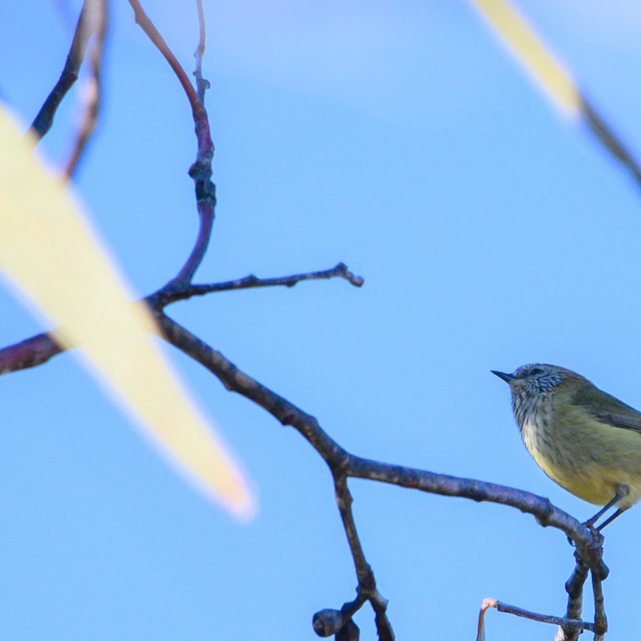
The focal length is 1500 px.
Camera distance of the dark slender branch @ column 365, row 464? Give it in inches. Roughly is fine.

Around 19 in

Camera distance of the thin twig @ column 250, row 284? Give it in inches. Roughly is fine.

Around 19 in

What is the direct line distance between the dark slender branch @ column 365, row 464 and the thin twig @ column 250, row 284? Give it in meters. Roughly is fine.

Around 0.07 m

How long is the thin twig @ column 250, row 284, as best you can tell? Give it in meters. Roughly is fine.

Around 0.07 m

